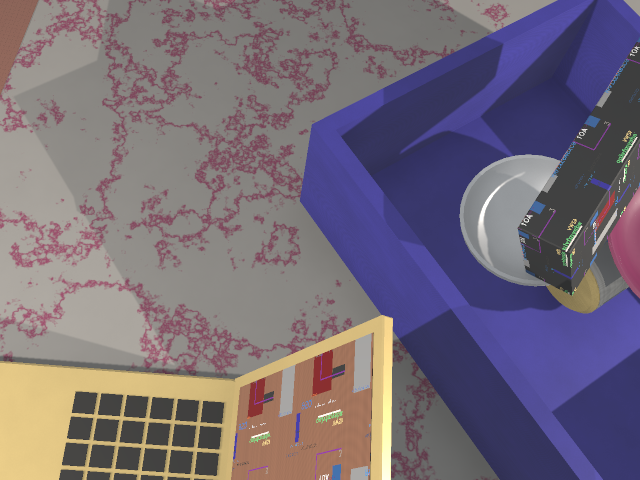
Q1. Which is farther out, the point at (533, 479) or the point at (482, 130)?
A1. The point at (482, 130) sits farther back.

Q2. Compute the depth of the point at (545, 140) in camera coordinates. Report lengths in centimetres.
A2. Estimated at 75.0cm.

Q3. Less than 30cm between the lens and the point at (505, 88)? Reply YES or NO.
A3. NO

Q4. How much distance separates the camera from the point at (440, 154)? Report lengths in centimetres.
A4. It's about 73.1cm away.

